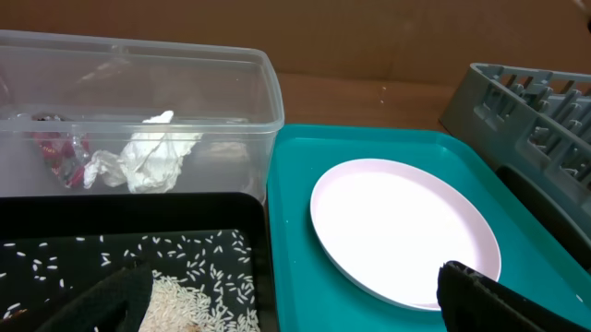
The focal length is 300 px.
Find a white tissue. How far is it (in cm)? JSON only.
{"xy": [146, 165], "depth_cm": 25.7}
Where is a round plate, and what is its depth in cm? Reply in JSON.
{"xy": [397, 222], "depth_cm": 32.1}
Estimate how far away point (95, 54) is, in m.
0.345
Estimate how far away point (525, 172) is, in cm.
37.2
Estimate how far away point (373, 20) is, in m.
0.563
